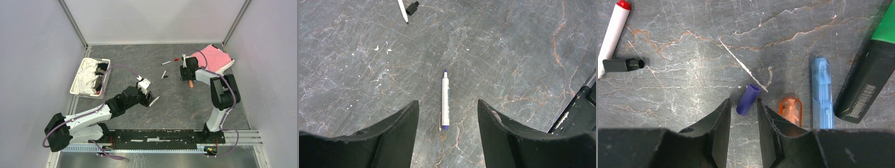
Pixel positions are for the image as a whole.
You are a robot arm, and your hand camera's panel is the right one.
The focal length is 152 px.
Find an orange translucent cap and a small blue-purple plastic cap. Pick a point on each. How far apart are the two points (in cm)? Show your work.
Orange translucent cap: at (790, 109), depth ~ 14.0 cm
Small blue-purple plastic cap: at (748, 99), depth ~ 14.4 cm
Difference across the image ~ 4.0 cm
Depth difference = 14.4 - 14.0 = 0.4 cm
Total distance = sqrt(difference across the image**2 + depth difference**2) = sqrt(4.0**2 + 0.4**2) = 4.0 cm
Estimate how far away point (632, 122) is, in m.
0.171
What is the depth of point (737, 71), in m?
0.146
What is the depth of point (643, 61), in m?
0.146
